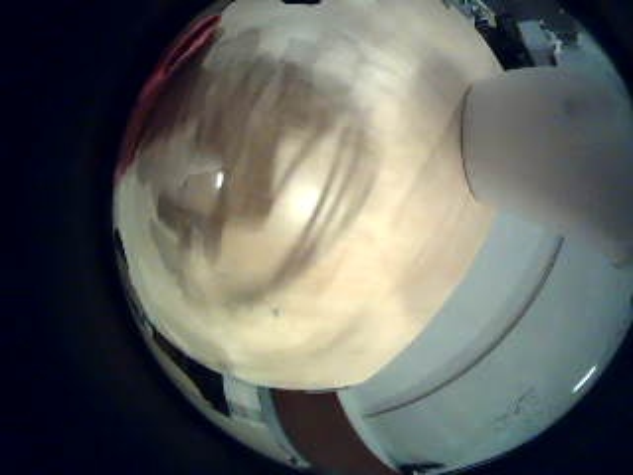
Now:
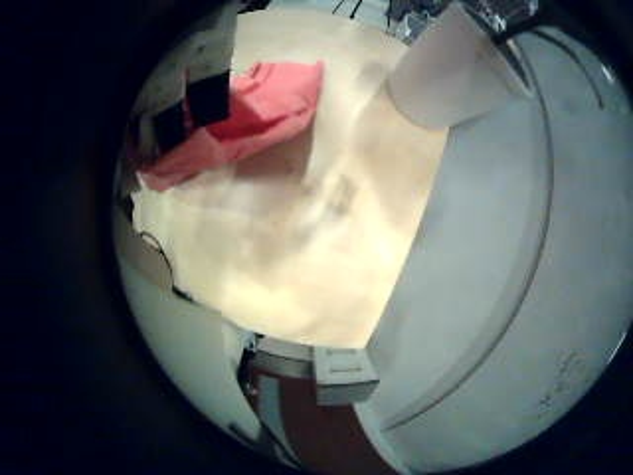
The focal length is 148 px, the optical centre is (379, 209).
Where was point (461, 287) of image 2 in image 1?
[451, 313]
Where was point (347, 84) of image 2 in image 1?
[390, 106]
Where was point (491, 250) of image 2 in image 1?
[487, 287]
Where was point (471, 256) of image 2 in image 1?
[467, 287]
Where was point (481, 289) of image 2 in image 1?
[469, 319]
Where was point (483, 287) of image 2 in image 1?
[471, 318]
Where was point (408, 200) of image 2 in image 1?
[438, 297]
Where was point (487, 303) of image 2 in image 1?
[472, 332]
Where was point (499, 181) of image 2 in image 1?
[513, 218]
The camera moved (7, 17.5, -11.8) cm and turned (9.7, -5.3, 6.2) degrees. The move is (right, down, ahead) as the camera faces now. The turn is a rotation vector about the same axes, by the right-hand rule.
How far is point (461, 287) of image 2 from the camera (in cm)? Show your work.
In image 1: (451, 313)
Lens distortion: too large to triangulate
Depth by eye ~ 54.5 cm
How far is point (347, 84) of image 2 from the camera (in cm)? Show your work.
In image 1: (390, 106)
Lens distortion: too large to triangulate
Depth by eye ~ 21.9 cm
